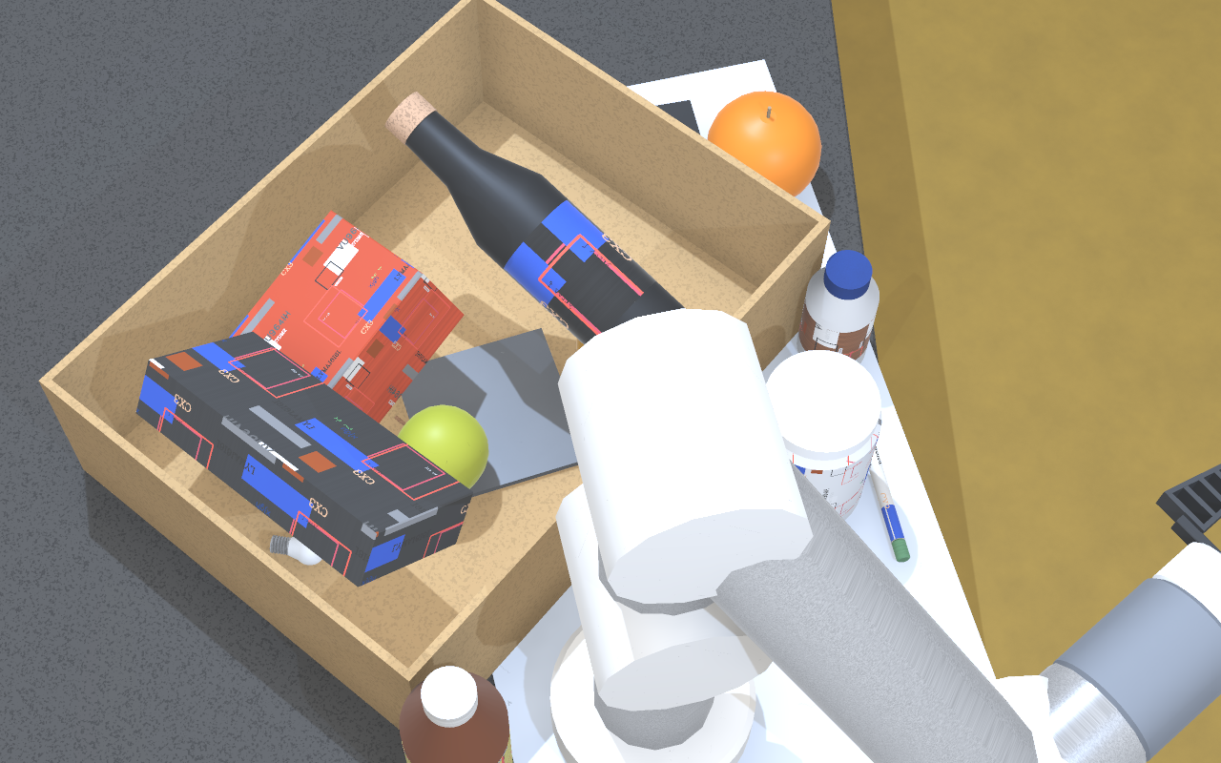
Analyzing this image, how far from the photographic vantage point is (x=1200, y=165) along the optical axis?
7.608 feet

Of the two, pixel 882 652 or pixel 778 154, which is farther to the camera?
pixel 778 154

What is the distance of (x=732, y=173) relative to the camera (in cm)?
124.3

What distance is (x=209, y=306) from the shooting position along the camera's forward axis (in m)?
1.253

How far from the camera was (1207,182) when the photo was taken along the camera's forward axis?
230.7cm

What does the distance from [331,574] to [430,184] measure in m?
0.307

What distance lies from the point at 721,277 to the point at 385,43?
32.2 centimetres

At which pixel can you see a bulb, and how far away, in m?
[293,549], 1.209 m

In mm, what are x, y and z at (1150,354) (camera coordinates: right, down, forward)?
(620, -31, 2189)

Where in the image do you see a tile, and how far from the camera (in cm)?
(504, 405), 127.4 cm

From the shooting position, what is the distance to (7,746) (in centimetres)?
116.5

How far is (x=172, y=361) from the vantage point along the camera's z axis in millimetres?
1115

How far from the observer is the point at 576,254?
116.5 centimetres

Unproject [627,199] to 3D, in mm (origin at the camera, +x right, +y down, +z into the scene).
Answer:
(12, -130, 1362)

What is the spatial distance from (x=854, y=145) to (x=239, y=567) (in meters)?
1.350

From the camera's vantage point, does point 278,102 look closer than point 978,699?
No

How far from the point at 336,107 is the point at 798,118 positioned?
34.4 cm

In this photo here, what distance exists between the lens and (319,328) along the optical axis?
1187 millimetres

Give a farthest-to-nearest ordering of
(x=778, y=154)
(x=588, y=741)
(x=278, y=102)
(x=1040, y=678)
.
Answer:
(x=278, y=102)
(x=778, y=154)
(x=588, y=741)
(x=1040, y=678)
